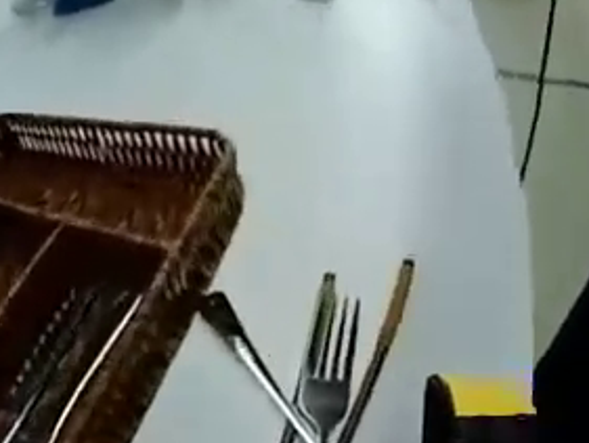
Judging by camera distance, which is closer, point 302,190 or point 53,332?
point 53,332

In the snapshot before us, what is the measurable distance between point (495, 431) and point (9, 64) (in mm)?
696

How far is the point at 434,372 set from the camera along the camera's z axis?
22.4 centimetres

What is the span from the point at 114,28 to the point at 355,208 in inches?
18.91

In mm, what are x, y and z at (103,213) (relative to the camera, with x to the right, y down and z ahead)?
(-139, -4, 304)

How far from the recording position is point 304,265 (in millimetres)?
277

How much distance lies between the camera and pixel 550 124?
1445 millimetres

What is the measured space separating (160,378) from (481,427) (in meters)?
0.181

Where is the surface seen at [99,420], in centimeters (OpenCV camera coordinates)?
(-8.2, 9.3, 17.2)

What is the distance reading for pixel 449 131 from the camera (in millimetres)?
355

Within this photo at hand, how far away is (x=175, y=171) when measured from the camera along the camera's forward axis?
323mm

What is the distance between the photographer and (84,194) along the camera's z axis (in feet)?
1.046

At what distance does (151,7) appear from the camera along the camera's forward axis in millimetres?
605

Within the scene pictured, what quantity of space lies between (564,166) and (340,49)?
1.217 meters

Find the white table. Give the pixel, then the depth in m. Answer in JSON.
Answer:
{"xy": [378, 101], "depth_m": 0.388}

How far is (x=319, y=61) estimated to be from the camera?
44.1 centimetres

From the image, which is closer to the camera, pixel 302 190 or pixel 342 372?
pixel 342 372

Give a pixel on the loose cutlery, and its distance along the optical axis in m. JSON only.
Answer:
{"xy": [325, 427], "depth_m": 0.206}

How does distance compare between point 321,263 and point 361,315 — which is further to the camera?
point 321,263
